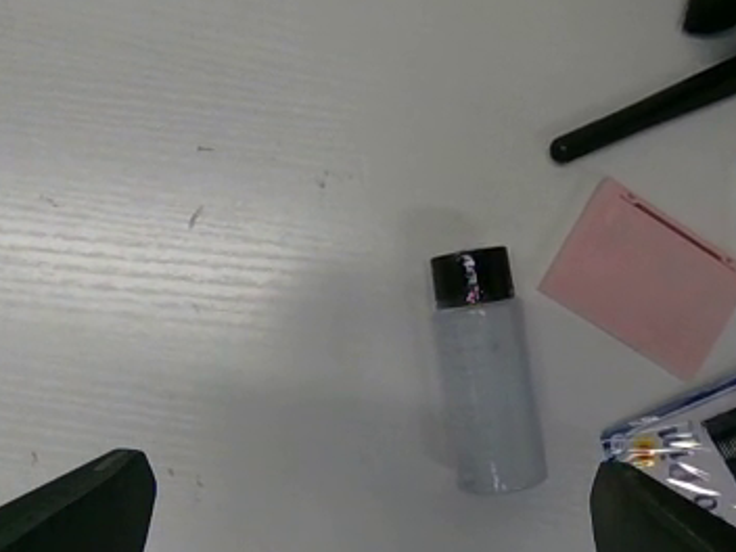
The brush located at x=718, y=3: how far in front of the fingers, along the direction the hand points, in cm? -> 23.5 cm
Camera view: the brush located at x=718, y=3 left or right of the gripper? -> Right
